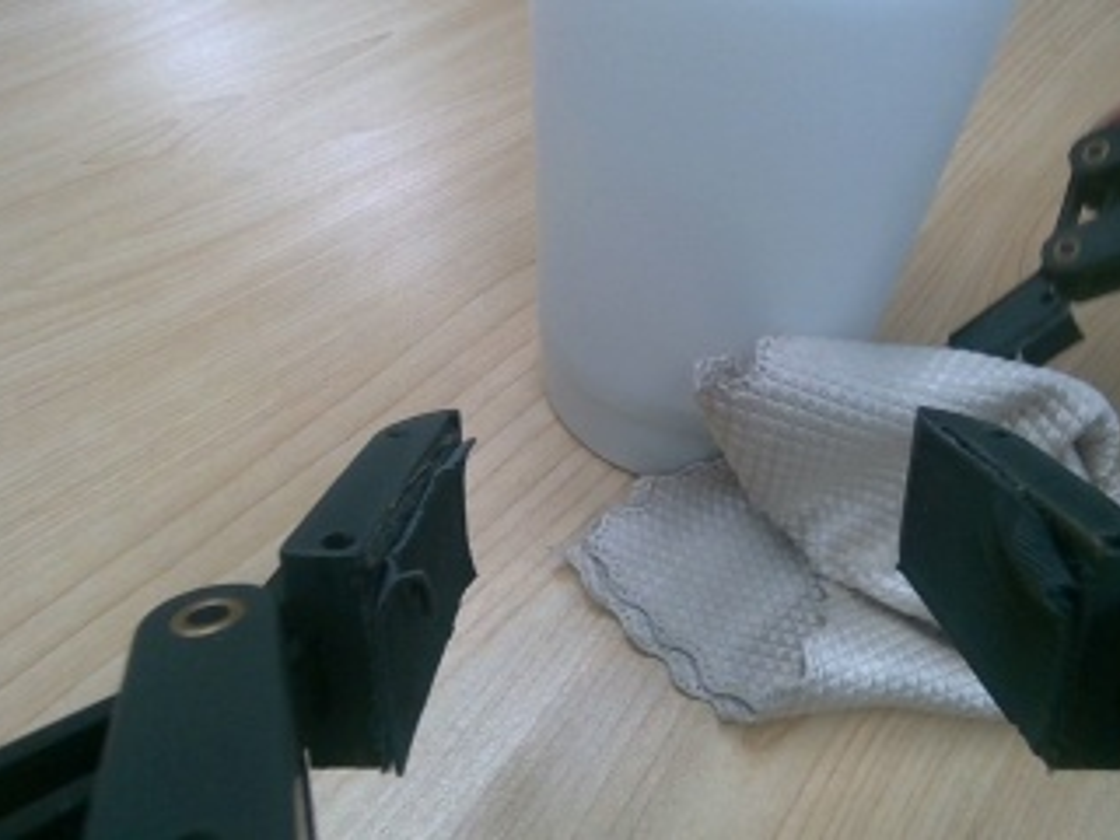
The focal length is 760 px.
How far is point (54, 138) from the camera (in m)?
0.269
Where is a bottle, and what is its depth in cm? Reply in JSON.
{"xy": [747, 120], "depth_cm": 11.7}
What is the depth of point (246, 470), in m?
0.188
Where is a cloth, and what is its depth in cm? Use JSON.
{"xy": [736, 565], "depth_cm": 17.8}
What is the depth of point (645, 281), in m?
0.146
